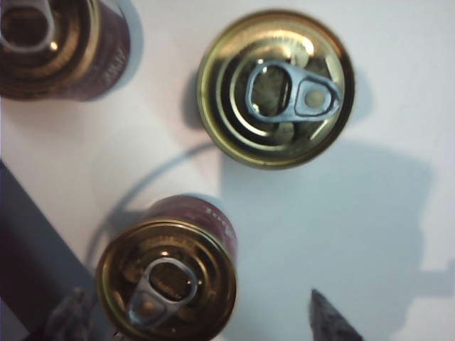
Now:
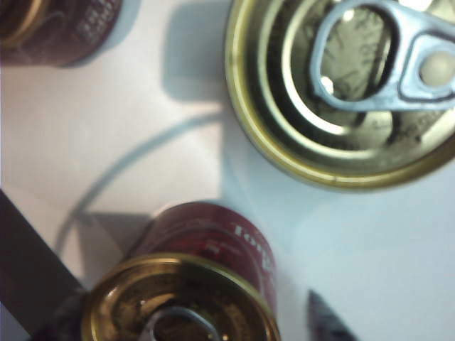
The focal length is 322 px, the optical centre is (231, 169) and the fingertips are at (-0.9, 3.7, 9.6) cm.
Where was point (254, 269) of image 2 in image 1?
[219, 231]
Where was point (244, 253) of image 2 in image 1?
[212, 222]
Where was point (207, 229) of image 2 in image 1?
[187, 207]
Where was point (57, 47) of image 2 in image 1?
[89, 87]
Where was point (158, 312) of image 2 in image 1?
[152, 263]
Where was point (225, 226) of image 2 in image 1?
[199, 207]
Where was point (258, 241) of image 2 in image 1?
[223, 219]
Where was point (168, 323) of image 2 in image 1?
[159, 271]
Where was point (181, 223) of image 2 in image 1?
[170, 204]
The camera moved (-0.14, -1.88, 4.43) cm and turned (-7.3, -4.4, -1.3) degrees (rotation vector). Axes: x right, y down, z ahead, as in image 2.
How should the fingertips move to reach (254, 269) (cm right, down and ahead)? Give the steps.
In image 1: (219, 231)
Lens distortion: small
Without the rotation = (219, 231) rotated by (7.3, 4.4, 1.3) degrees = (243, 189)
Parallax in y = 189 − 269 = -80 px
Pixels from centre = 189 − 169 = 20 px
Depth = (focal length × move down − pixels from centre × move ahead) ÷ parallax = (322 × (-1.88) − 20 × 4.43) ÷ (-80) = (-605.36 − 88.6) ÷ (-80) = -693.96 ÷ (-80) = 8.7 cm
Right of the camera = (x − centre x) × depth ÷ focal length = (254 − 231) × 8.7 ÷ 322 = 0.6 cm
Down from the camera = (y − centre y) × depth ÷ focal length = (269 − 169) × 8.7 ÷ 322 = 2.7 cm
Offset = (right, down, depth) − fingertips = (0.6, 2.7, 8.7) − (-0.9, 3.7, 9.6) = (1.5, -1.0, -0.9) cm
Between the fingers? maybe
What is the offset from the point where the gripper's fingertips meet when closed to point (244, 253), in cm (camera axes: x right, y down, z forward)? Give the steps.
In image 1: (212, 222)
Lens distortion: small
Without the rotation = (212, 222) rotated by (7.3, 4.4, 1.3) degrees = (236, 180)
Parallax in y = 180 − 253 = -73 px
Pixels from centre = 180 − 169 = 11 px
Depth = (focal length × move down − pixels from centre × move ahead) ÷ parallax = (322 × (-1.88) − 11 × 4.43) ÷ (-73) = (-605.36 − 48.73) ÷ (-73) = -654.09 ÷ (-73) = 9.0 cm
Right of the camera = (x − centre x) × depth ÷ focal length = (244 − 231) × 9.0 ÷ 322 = 0.4 cm
Down from the camera = (y − centre y) × depth ÷ focal length = (253 − 169) × 9.0 ÷ 322 = 2.3 cm
Offset = (right, down, depth) − fingertips = (0.4, 2.3, 9.0) − (-0.9, 3.7, 9.6) = (1.3, -1.4, -0.6) cm
Between the fingers? maybe
